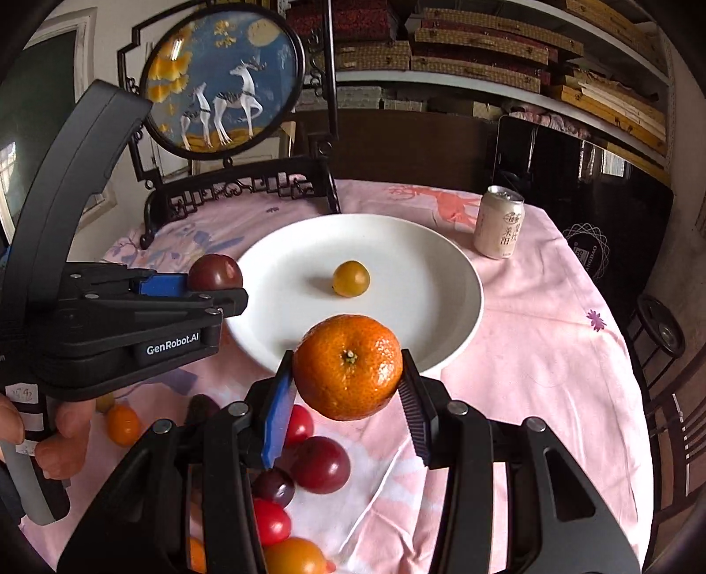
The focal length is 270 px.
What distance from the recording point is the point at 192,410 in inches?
6.34

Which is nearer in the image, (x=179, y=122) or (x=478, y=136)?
(x=179, y=122)

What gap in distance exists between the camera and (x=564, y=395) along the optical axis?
17.4 cm

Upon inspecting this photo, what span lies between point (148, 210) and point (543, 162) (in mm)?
1208

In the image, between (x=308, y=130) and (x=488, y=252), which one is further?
(x=308, y=130)

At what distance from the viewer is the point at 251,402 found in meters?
0.081

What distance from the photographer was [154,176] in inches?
15.68

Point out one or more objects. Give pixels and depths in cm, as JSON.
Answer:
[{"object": "round table", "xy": [552, 336], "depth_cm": 22.5}, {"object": "tangerine", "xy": [347, 367], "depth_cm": 9.7}, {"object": "round deer painting", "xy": [223, 84], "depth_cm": 32.6}, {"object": "pale drink can", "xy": [499, 223], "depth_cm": 30.7}]

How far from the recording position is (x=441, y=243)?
31.1 centimetres

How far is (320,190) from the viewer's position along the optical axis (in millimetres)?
481

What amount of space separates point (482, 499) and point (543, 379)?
0.708ft

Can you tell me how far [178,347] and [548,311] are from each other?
33.1 cm

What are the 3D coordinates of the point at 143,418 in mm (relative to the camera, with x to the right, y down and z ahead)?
(-185, 117, 170)

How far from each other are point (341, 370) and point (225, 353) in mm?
179

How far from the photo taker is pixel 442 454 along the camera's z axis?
6.3 centimetres

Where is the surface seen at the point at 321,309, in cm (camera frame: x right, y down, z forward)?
(-2.7, 2.1, 27.0)

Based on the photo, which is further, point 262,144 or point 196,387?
point 262,144

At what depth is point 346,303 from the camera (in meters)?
0.277
